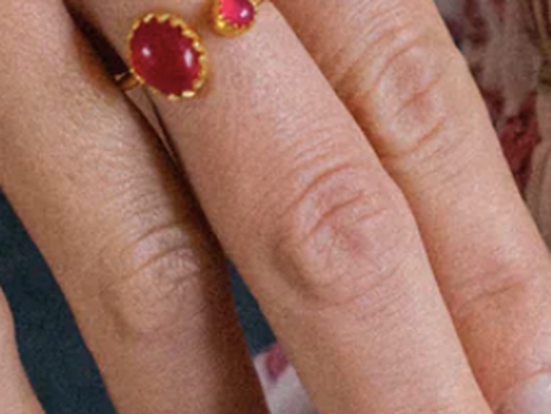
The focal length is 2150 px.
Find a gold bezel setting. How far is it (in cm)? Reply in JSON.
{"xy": [191, 42], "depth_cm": 23.1}
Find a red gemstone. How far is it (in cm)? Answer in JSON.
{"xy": [165, 57], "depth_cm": 23.2}
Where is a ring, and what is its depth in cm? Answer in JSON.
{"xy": [183, 46], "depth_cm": 23.1}
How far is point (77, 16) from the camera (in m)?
0.243
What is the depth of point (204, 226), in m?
0.246
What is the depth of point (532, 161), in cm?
27.7
